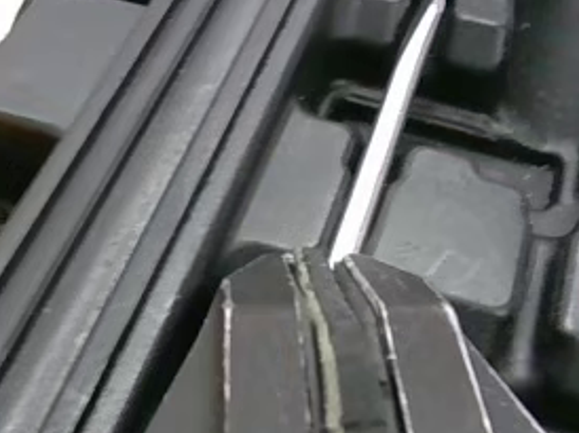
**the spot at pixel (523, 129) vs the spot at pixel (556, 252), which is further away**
The spot at pixel (523, 129), I'd say.

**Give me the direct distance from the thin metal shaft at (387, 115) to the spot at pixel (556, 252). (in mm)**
Approximately 35mm.

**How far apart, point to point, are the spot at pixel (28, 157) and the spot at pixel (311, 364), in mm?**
I'd say 75mm.

